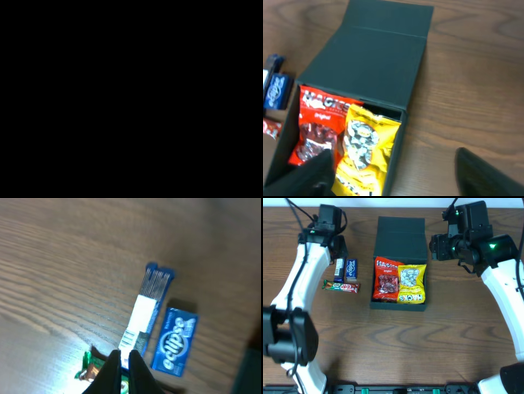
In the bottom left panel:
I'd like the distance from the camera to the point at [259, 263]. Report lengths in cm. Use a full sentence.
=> The point at [259, 263] lies at roughly 23.1 cm from the camera.
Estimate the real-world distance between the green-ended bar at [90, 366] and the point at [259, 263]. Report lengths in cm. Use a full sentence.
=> The real-world distance between the green-ended bar at [90, 366] and the point at [259, 263] is approximately 25.1 cm.
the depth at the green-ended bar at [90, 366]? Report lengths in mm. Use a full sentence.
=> The green-ended bar at [90, 366] sits 220 mm from the camera.
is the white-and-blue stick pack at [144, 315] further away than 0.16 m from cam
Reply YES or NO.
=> YES
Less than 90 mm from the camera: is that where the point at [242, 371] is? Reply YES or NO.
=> NO
